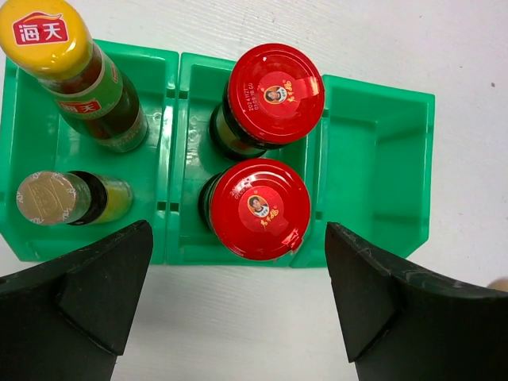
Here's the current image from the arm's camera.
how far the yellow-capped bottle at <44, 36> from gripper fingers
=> about 0.113 meters
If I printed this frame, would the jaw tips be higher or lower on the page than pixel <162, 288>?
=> higher
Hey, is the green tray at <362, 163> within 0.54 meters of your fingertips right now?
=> yes
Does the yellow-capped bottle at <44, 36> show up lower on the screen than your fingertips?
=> no
